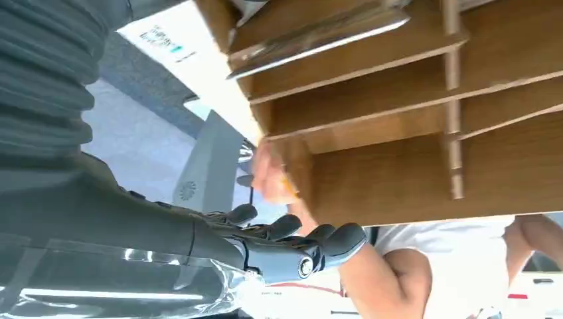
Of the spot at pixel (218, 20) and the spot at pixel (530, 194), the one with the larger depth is the spot at pixel (530, 194).
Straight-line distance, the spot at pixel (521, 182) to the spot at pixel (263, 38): 17.2 centimeters.
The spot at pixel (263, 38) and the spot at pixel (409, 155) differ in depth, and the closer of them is the spot at pixel (263, 38).
